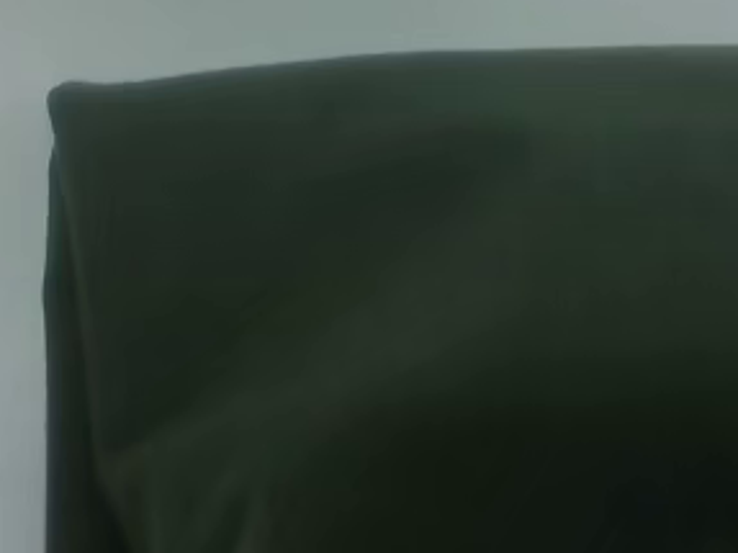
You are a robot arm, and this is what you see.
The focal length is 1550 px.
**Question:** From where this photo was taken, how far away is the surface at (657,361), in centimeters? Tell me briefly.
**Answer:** Looks like 18.4 centimetres.

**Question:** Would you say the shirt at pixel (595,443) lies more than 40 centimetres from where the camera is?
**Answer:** No.

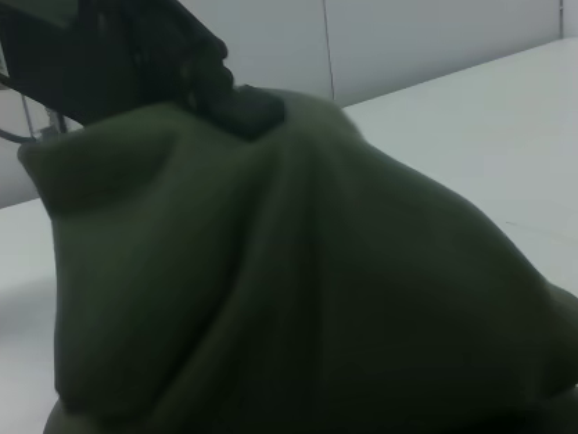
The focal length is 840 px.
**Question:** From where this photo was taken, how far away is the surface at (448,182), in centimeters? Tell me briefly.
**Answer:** Looks like 74.2 centimetres.

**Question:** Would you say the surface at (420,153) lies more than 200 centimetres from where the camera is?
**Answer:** No.

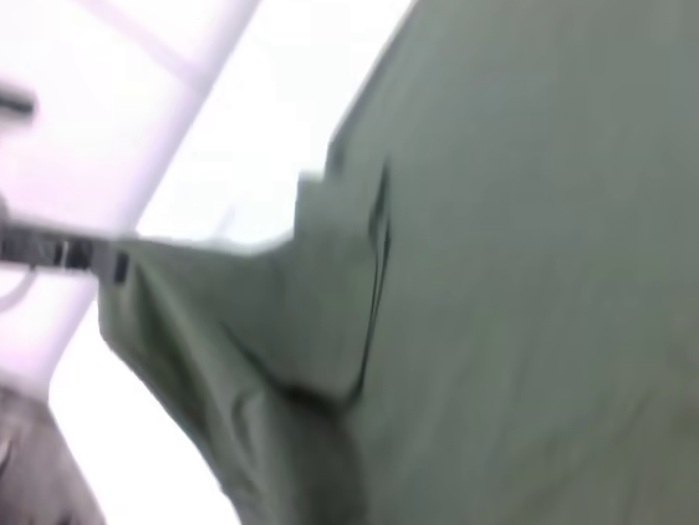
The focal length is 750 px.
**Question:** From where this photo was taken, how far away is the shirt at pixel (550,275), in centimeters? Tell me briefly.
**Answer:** Looks like 36.8 centimetres.

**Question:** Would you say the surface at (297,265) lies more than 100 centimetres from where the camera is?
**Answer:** No.

